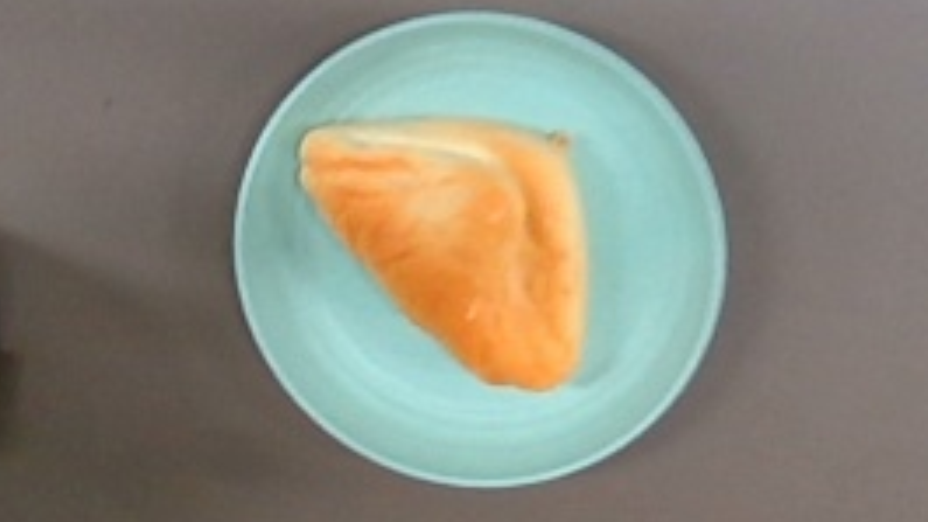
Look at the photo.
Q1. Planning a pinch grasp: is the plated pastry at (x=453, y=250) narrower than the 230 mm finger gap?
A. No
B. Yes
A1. B. Yes

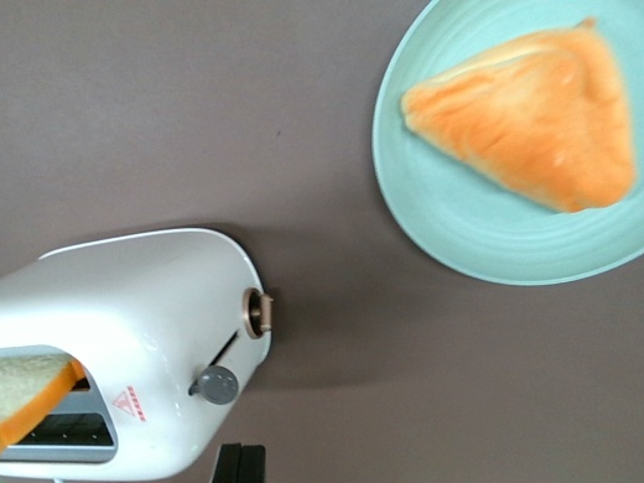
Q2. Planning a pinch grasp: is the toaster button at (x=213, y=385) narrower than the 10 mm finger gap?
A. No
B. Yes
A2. A. No

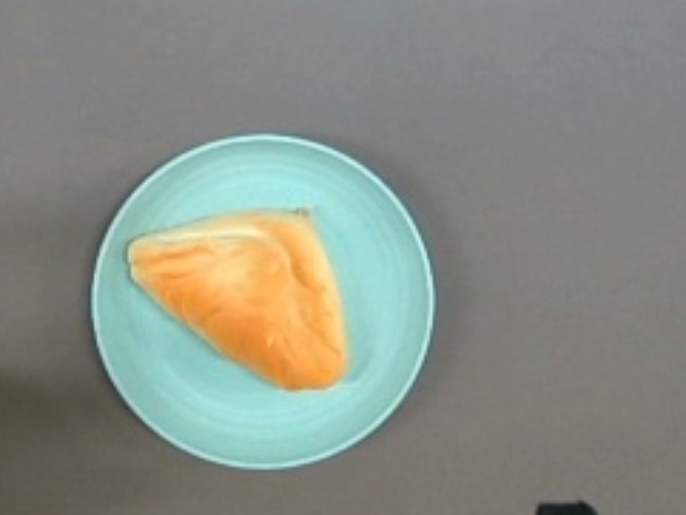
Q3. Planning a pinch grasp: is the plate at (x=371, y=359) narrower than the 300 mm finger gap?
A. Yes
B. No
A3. A. Yes

